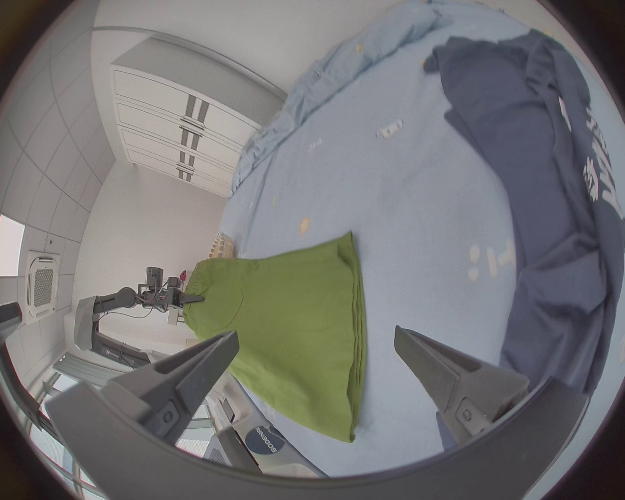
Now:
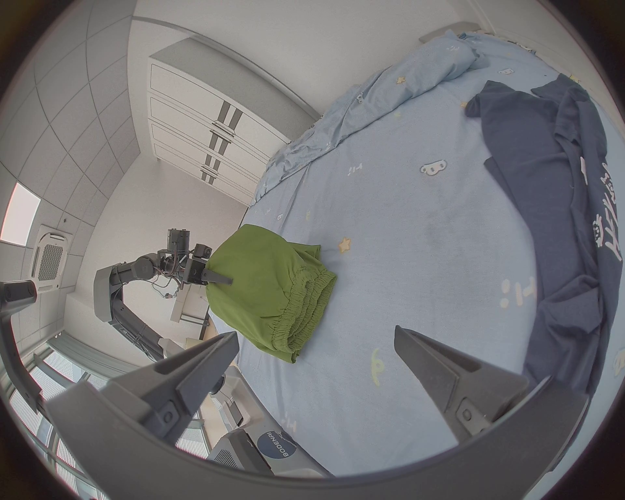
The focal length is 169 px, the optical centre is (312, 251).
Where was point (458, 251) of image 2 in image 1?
[416, 216]
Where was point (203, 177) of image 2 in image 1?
[180, 175]
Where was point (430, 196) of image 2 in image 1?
[386, 160]
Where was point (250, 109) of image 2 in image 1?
[217, 100]
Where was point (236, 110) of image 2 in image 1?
[203, 102]
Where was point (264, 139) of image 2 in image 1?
[234, 128]
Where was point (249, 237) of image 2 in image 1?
moved
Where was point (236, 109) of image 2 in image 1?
[203, 102]
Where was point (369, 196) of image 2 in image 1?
[327, 170]
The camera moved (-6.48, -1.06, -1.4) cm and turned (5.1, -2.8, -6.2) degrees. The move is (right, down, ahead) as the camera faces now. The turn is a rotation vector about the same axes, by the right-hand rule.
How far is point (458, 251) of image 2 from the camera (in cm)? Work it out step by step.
Same point in image 1: (416, 216)
Lens distortion: too large to triangulate
Estimated depth ≈ 18.4 cm
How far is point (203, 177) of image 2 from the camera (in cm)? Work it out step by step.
Same point in image 1: (180, 175)
Lens distortion: too large to triangulate
Estimated depth ≈ 206.5 cm
